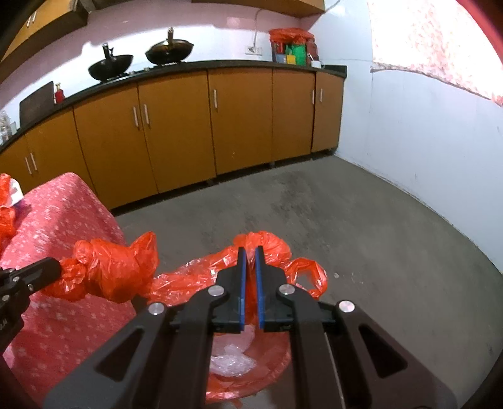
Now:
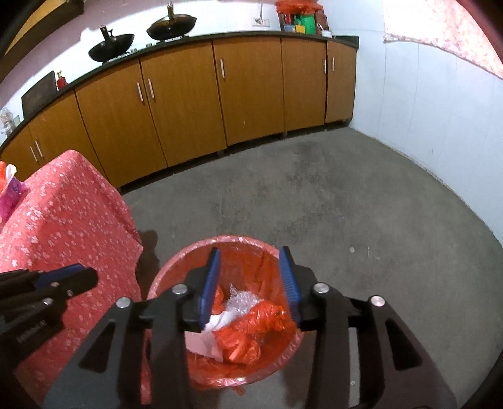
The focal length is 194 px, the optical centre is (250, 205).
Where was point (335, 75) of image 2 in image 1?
[323, 105]
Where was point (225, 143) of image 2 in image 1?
[215, 172]
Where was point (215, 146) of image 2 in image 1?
[205, 175]
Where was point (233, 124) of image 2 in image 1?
[223, 154]
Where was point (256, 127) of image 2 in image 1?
[245, 157]
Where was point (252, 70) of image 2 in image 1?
[243, 101]
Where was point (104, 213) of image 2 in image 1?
[101, 237]
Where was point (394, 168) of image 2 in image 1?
[378, 195]
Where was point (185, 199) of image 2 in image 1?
[175, 226]
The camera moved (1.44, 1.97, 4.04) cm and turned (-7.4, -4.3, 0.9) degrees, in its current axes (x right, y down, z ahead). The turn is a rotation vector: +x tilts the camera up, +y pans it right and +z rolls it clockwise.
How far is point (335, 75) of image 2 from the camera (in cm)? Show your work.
Match in image 1: (323, 105)
Lens distortion: too large to triangulate
Depth: about 110.0 cm
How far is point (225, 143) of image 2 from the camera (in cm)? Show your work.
Match in image 1: (215, 172)
Lens distortion: small
Without the rotation = (215, 172) rotated by (7.4, 4.3, -0.9) degrees = (228, 146)
Shift in x = 228 - 225 = 3 px, too small to triangulate
Depth: about 114.1 cm
